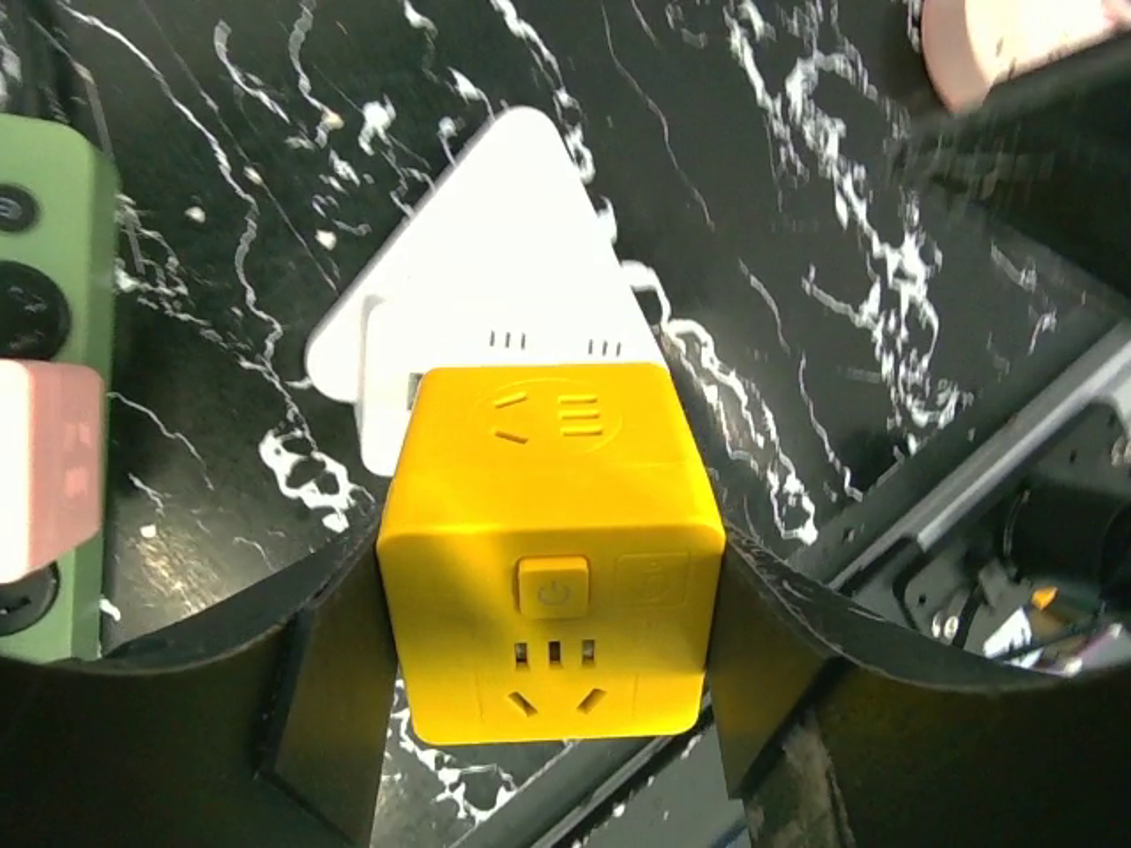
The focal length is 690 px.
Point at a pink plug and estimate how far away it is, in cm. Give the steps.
Pixel: (53, 401)
Edge pixels: (52, 363), (52, 560)
Size in pixels = 560 − 363 = 197 px
True size ≈ 5.7 cm
Depth = focal length × true size / size in pixels = 690 × 5.7 / 197 = 20.0 cm
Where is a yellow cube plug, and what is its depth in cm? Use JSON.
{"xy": [552, 539], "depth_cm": 11.3}
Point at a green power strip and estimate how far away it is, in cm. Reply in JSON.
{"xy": [57, 181], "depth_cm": 22.8}
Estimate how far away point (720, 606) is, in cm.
12.1
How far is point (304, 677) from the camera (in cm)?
8.6
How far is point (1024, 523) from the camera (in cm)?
39.6
